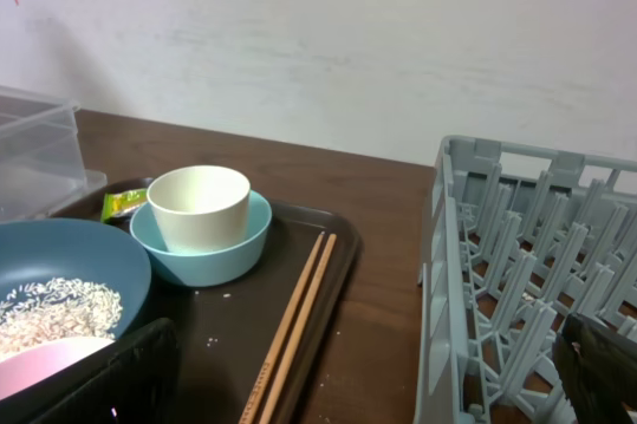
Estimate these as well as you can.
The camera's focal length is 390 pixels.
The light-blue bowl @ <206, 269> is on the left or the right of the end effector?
left
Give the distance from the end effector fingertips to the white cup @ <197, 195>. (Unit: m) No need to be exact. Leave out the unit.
0.28
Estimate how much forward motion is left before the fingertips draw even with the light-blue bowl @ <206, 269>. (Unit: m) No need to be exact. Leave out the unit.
0.18
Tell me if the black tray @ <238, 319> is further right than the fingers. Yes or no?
No.
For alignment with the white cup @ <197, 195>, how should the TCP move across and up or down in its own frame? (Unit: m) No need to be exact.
0.14 to the left, 0.05 down
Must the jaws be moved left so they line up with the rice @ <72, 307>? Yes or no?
Yes.
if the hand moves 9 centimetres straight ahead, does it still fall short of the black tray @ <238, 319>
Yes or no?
Yes.
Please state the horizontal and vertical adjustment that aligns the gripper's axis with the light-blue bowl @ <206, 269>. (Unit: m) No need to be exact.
0.12 to the left, 0.10 down
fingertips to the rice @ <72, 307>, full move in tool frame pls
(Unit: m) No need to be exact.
0.22 to the left, 0.12 down, 0.16 forward
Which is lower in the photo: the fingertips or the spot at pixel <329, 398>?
The spot at pixel <329, 398>.
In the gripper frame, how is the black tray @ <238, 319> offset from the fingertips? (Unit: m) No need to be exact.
0.10 to the left, 0.14 down, 0.17 forward
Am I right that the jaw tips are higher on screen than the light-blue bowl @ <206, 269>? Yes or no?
No.
